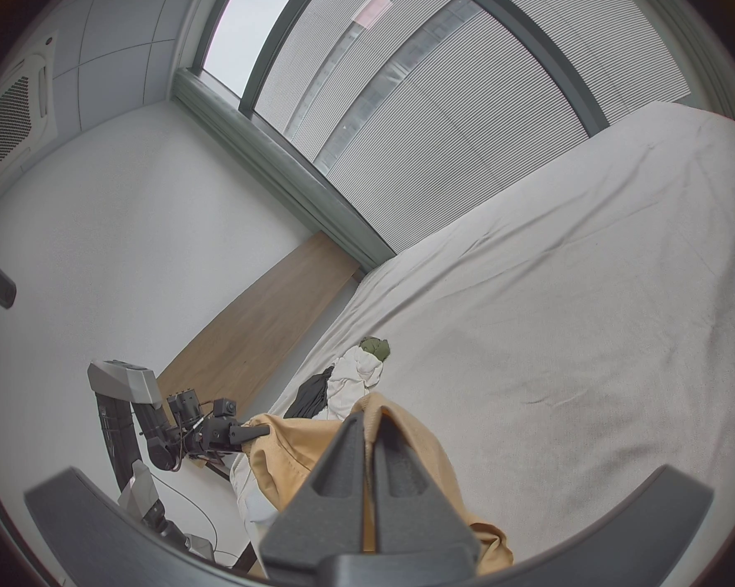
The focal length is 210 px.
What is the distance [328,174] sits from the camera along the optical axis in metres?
1.36

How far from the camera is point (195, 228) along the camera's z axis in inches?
40.44

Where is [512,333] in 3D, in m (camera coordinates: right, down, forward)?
(0.236, 0.063, 0.304)

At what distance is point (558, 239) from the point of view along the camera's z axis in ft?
1.16

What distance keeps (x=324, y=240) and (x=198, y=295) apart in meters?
0.88

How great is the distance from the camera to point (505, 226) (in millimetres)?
574

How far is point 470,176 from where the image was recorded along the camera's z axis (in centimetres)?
98.9

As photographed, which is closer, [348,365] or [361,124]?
[348,365]

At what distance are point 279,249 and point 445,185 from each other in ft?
3.54

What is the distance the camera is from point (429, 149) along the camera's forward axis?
3.288ft

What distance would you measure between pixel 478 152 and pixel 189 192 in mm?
1702

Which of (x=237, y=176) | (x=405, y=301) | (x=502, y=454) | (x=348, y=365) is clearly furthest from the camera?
(x=237, y=176)

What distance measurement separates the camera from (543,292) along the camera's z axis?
306mm

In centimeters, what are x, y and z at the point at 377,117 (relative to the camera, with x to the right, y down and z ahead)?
(5.6, -98.0, 100.1)

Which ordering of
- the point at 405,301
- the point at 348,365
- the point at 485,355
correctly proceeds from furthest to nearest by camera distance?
the point at 405,301, the point at 348,365, the point at 485,355

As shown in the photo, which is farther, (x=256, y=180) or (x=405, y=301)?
(x=256, y=180)

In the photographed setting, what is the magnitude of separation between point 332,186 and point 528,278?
4.512 feet

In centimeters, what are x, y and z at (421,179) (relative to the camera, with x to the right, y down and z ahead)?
(30.4, -65.2, 112.4)

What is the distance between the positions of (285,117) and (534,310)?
174.6 centimetres

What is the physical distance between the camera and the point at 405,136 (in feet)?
3.33

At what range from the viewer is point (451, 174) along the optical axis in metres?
1.03

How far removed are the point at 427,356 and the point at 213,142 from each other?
2.06 m

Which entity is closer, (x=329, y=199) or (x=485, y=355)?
(x=485, y=355)
